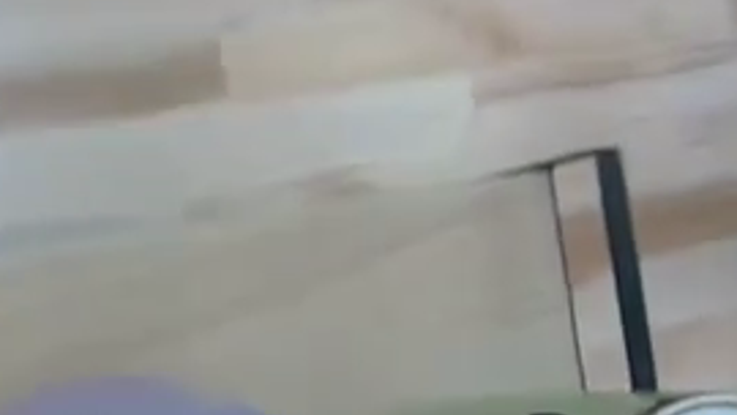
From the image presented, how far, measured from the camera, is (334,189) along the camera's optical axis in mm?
481

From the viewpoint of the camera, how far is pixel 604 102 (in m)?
0.587

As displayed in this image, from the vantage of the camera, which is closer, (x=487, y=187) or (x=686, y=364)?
(x=487, y=187)

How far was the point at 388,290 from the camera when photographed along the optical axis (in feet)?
1.045

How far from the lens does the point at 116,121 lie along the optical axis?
16.72 inches

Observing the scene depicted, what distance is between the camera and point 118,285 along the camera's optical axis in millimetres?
269

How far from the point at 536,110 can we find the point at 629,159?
7.7 cm

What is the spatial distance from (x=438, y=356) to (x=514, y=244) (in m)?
0.055

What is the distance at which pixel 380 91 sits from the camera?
19.85 inches

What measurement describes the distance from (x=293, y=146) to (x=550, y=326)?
0.589ft

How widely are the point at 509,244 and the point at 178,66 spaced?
196 millimetres

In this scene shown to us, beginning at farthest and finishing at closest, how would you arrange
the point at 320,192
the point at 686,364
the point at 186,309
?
the point at 686,364, the point at 320,192, the point at 186,309

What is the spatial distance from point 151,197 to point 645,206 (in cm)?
32.4

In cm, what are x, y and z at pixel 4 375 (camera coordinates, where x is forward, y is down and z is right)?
(24.7, 4.9, -10.8)

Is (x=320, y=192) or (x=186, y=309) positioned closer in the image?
(x=186, y=309)

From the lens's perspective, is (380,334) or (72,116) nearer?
(380,334)

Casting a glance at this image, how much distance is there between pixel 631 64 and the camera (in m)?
0.602

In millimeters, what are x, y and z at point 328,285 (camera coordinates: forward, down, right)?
(307, 27, -14)

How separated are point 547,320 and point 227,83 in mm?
206

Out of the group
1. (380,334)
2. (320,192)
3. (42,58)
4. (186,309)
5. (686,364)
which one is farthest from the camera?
(686,364)

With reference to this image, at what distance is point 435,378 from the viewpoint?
32.4 centimetres

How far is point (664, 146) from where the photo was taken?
608mm

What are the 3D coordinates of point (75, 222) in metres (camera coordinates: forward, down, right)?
(0.408, 0.006, -0.139)
